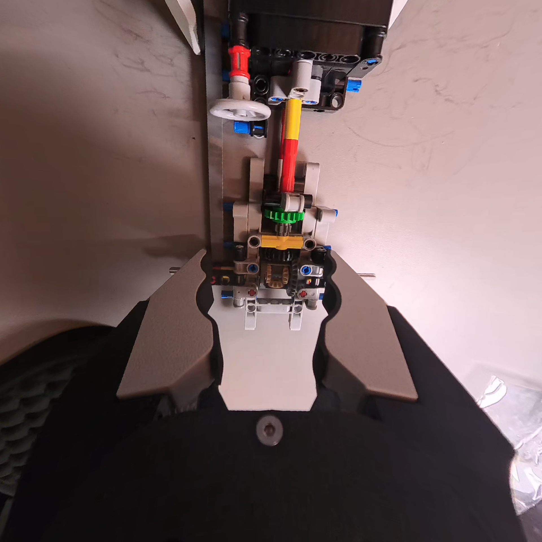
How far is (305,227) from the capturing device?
13.7cm

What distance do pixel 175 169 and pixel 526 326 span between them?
1.183ft

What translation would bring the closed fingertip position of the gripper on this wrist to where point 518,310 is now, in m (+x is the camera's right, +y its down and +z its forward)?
(0.246, 0.054, 0.074)

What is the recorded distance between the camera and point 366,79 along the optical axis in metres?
0.128

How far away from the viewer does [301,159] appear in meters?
0.139

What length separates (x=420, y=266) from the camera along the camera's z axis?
0.186m

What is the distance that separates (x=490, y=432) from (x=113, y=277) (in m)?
0.188

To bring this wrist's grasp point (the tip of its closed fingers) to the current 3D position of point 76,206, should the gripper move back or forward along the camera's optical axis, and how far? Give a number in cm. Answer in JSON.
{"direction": "back", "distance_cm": 2.2}

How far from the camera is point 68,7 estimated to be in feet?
0.325

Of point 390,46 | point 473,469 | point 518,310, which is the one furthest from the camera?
point 518,310

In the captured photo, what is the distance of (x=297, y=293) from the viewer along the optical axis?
0.143m

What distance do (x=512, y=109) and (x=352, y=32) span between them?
14.5 centimetres

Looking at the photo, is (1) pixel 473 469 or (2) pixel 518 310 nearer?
(1) pixel 473 469

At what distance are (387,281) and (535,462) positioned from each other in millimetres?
354

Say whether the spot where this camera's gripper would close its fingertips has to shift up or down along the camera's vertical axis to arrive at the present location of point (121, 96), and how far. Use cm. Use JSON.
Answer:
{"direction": "up", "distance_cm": 7.3}

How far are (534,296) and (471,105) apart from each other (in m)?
0.201

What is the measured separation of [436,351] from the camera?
0.764ft

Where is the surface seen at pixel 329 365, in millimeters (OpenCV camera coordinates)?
(18, 29, 70)

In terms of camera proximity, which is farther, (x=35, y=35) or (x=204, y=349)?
(x=35, y=35)

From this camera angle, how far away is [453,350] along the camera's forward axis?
236mm

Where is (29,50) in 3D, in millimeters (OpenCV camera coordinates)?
(-109, -99, 103)

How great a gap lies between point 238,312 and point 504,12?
23.8 cm

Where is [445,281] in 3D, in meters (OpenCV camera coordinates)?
(0.151, 0.009, 0.197)

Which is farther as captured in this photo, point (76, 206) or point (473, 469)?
point (76, 206)

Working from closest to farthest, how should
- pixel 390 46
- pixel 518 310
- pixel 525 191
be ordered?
1. pixel 390 46
2. pixel 525 191
3. pixel 518 310

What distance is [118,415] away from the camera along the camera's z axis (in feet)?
0.182

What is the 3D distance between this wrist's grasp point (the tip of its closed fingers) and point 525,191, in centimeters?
20.0
